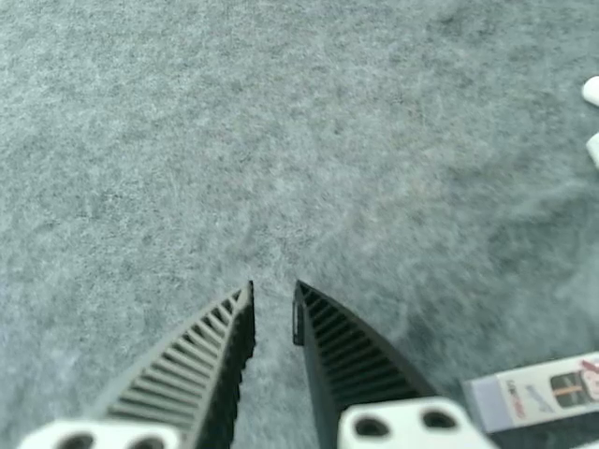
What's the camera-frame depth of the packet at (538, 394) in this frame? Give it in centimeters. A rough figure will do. Around 13 cm
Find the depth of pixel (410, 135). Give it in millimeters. Around 196 mm
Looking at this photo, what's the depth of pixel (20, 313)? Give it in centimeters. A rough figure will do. Around 18 cm
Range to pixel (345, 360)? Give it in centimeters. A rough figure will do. Around 10 cm
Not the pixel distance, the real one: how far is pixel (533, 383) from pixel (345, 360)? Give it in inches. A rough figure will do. Around 3 in
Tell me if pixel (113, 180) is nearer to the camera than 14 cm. Nope
